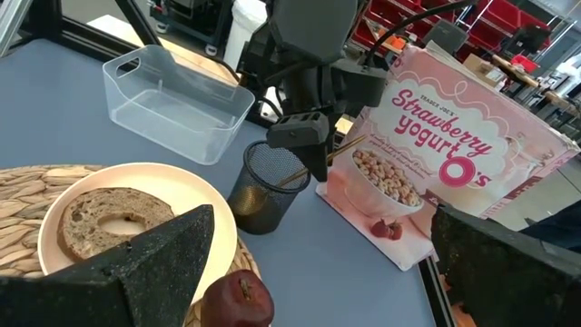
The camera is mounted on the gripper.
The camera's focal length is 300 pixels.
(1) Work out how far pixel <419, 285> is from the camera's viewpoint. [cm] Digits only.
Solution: 45.2
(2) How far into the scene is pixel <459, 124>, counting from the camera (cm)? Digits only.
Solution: 34.3
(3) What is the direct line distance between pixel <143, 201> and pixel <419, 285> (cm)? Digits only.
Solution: 41.2
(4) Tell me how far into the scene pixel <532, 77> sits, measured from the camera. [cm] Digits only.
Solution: 316.6
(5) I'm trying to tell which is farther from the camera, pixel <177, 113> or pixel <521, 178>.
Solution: pixel <177, 113>
